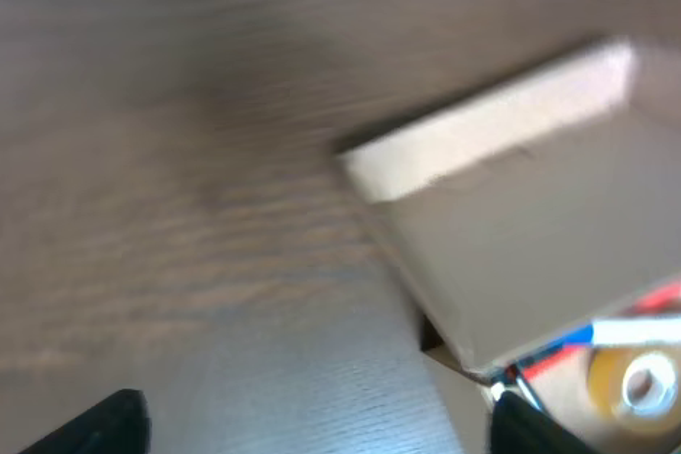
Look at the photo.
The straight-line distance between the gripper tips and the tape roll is 282 mm.
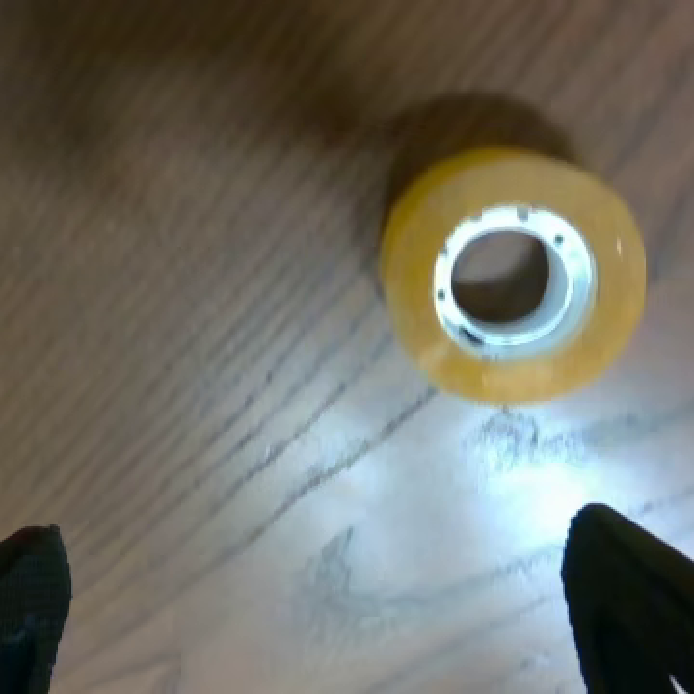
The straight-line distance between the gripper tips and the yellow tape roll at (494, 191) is 82 mm.
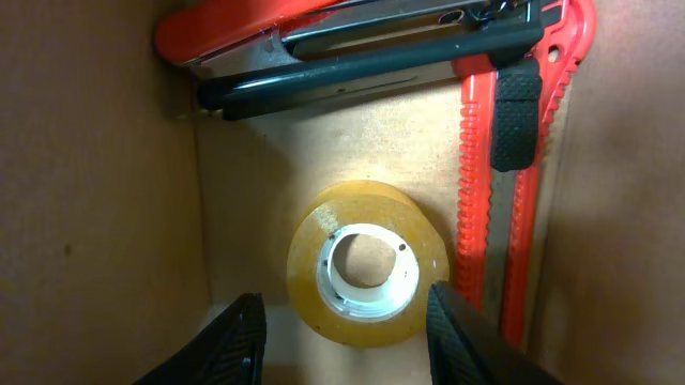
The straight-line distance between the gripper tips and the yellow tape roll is 23 mm.
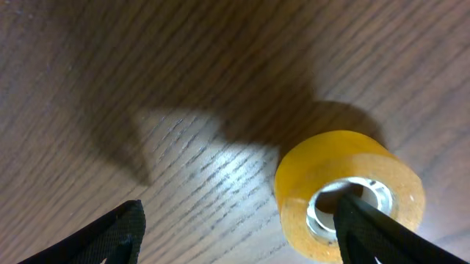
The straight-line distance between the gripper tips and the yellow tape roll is 48 mm.
